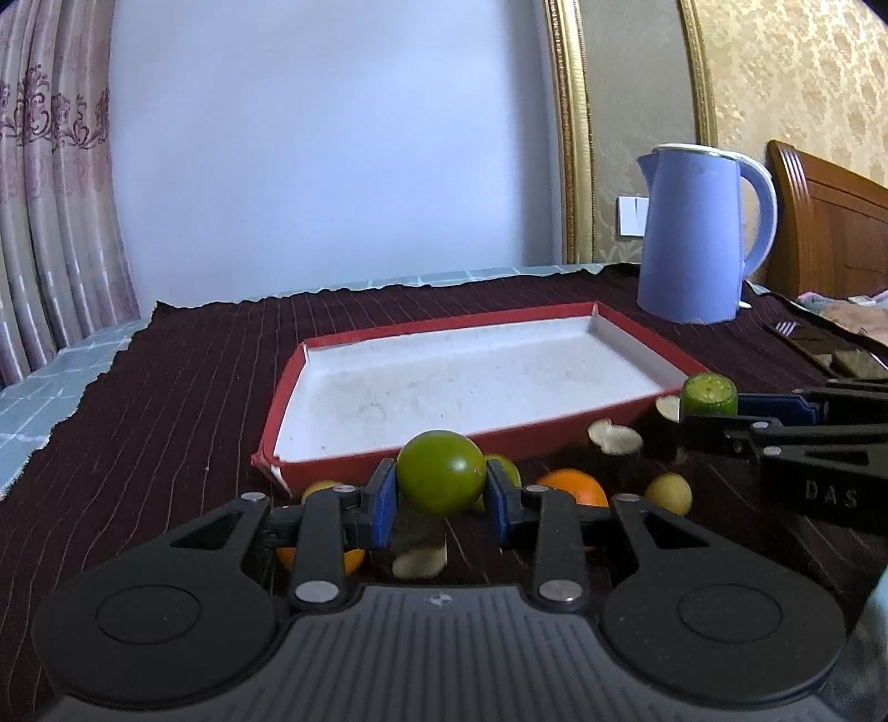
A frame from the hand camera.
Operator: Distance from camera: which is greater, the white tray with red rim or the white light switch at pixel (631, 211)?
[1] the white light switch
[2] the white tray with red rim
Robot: [1] the white light switch
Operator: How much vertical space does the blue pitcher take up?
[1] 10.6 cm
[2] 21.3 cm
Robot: [2] 21.3 cm
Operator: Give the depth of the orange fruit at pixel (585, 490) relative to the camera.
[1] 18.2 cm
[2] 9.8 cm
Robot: [1] 18.2 cm
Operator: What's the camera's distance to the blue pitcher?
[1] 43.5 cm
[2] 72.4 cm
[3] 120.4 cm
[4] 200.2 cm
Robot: [1] 43.5 cm
